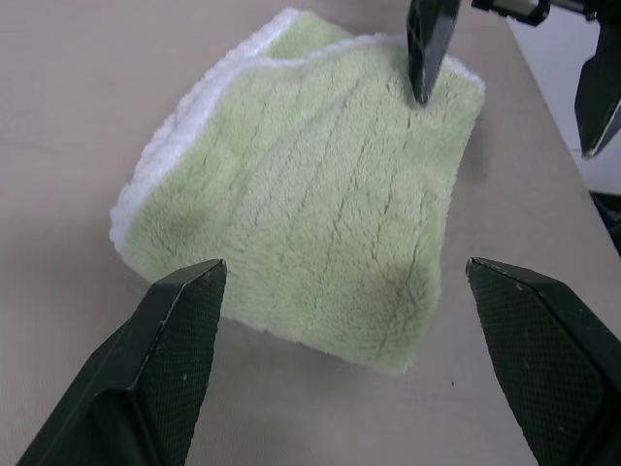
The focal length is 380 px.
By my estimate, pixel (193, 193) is 0.139 m from the camera.
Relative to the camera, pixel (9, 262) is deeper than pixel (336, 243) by 0.021 m.
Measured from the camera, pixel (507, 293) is 0.083 m away.
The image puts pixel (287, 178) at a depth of 0.139 m.
